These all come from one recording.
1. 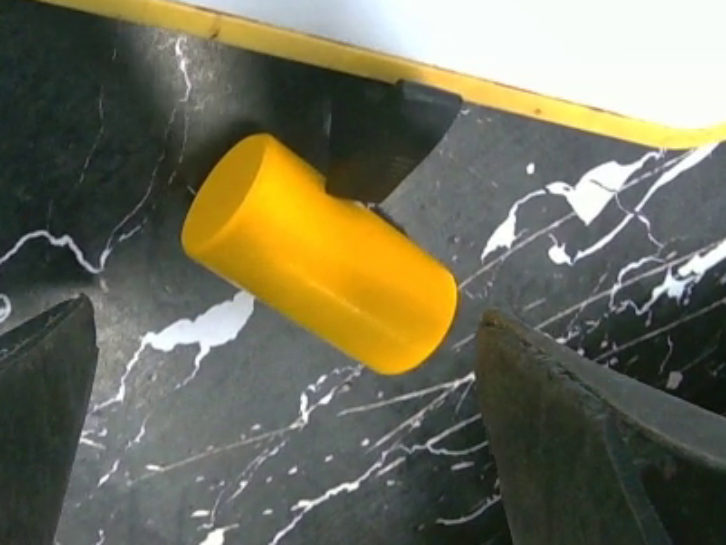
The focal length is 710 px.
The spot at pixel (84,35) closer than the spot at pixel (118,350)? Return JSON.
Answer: {"result": true}
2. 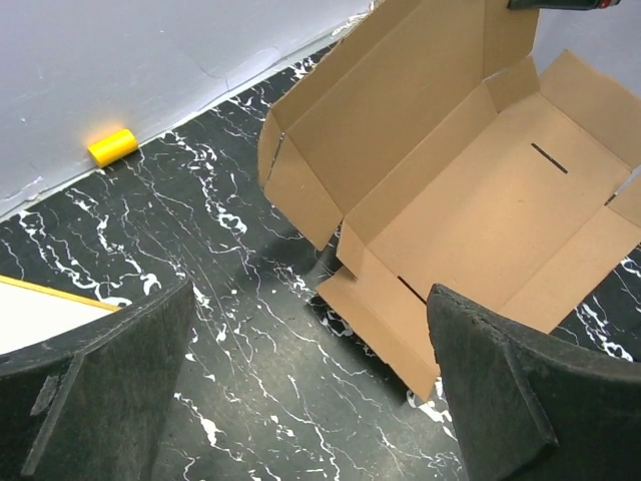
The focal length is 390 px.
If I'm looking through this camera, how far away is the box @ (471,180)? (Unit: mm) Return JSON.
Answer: {"result_mm": 531}
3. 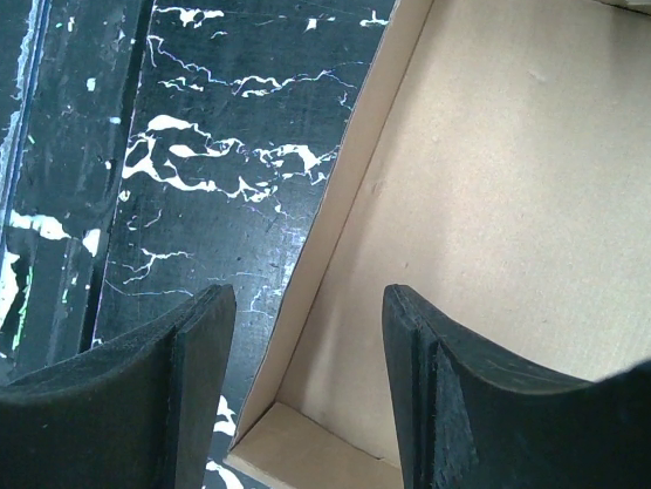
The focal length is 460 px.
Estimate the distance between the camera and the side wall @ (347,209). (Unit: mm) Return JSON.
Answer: {"result_mm": 230}
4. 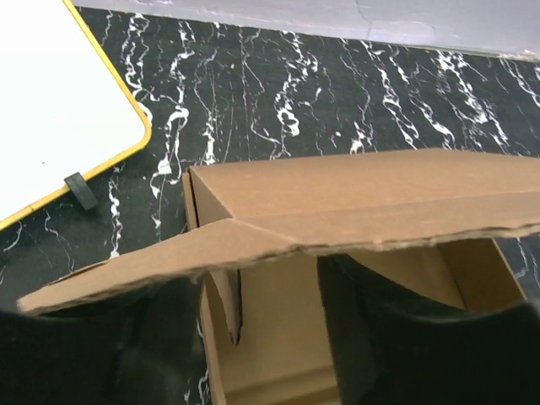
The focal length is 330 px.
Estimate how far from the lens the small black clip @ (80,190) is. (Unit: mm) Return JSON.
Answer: {"result_mm": 272}
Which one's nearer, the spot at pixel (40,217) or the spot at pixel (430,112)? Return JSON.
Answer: {"result": "spot at pixel (40,217)"}
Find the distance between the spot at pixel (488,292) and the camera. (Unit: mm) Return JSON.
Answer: {"result_mm": 300}
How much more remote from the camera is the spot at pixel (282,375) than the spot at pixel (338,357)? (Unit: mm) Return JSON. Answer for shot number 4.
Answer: {"result_mm": 157}
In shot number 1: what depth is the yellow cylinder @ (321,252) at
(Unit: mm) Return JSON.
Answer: {"result_mm": 145}
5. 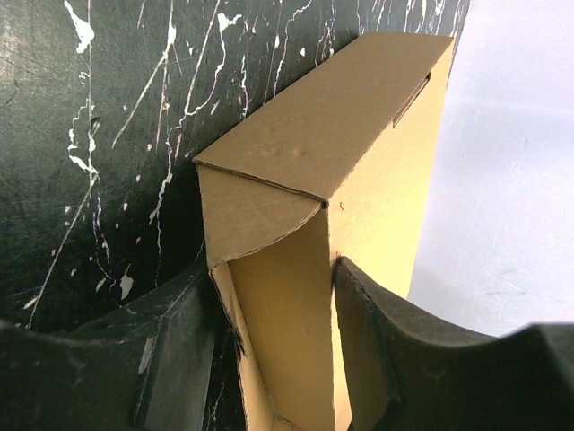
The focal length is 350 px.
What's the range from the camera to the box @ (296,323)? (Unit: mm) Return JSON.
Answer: {"result_mm": 151}
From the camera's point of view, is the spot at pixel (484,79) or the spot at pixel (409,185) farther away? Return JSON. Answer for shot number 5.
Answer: {"result": "spot at pixel (484,79)"}
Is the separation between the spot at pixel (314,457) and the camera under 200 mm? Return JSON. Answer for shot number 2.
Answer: {"result": false}
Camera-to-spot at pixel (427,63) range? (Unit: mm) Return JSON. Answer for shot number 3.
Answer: {"result_mm": 236}
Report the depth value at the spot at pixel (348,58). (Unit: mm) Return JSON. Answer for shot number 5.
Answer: {"result_mm": 206}
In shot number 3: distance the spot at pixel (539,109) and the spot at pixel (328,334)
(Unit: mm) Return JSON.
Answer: {"result_mm": 154}
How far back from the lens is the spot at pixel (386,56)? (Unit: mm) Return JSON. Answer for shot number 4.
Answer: {"result_mm": 507}
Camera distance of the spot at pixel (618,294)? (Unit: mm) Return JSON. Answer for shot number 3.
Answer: {"result_mm": 214}
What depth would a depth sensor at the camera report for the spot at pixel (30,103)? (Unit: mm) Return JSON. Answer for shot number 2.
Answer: {"result_mm": 433}
